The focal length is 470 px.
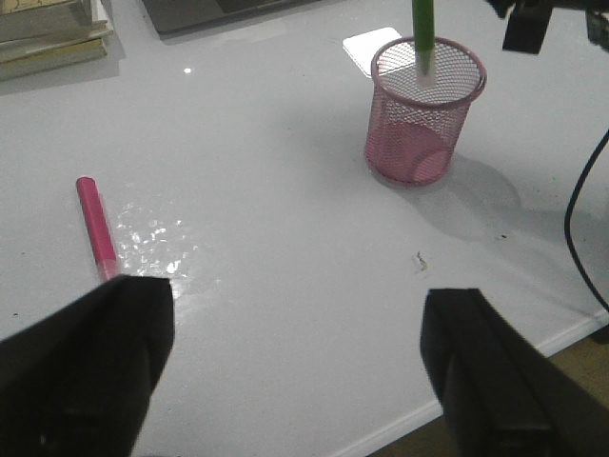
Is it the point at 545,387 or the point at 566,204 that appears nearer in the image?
the point at 545,387

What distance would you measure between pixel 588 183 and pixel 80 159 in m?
0.467

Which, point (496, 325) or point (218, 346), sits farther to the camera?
point (218, 346)

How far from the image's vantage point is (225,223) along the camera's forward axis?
399 millimetres

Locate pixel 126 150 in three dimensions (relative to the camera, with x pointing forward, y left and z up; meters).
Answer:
(0.449, 0.172, 0.054)

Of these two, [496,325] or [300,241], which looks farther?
[300,241]

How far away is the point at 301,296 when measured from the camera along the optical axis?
358 millimetres

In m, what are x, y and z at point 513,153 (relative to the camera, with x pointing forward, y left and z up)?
(0.444, -0.197, 0.051)

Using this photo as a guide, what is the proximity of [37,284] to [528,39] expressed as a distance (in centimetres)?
39.2

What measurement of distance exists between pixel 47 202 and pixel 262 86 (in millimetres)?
238

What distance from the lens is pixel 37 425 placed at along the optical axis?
70 millimetres

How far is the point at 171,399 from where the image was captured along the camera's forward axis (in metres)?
0.315

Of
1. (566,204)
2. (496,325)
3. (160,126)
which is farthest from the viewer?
(160,126)

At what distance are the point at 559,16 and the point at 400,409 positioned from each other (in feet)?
1.705

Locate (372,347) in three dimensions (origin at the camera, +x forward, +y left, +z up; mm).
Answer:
(334, -48, -100)

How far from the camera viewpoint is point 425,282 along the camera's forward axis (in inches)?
14.34

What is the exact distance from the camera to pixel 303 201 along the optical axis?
0.412 metres

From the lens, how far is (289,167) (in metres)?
0.436

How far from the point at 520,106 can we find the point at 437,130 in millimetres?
174

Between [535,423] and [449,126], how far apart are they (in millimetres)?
317

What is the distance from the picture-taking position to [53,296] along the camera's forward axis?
1.179 ft

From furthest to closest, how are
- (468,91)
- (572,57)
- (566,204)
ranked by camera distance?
(572,57)
(566,204)
(468,91)

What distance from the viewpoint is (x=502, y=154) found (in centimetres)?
44.3
